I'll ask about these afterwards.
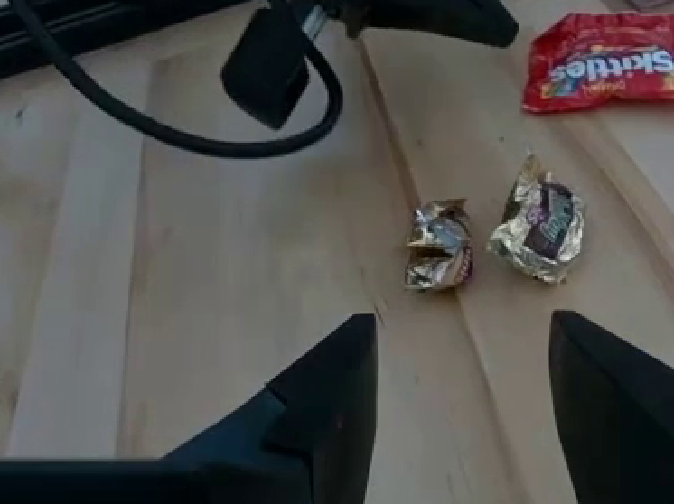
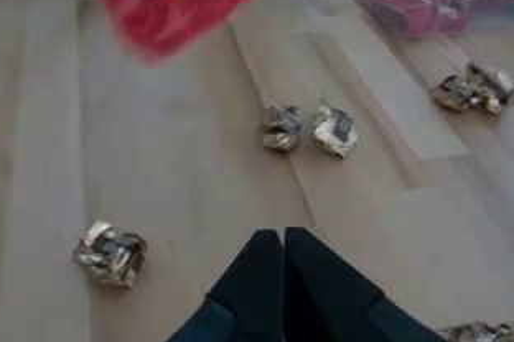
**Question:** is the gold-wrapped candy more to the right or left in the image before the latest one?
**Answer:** Right

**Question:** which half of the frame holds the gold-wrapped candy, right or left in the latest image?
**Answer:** Left

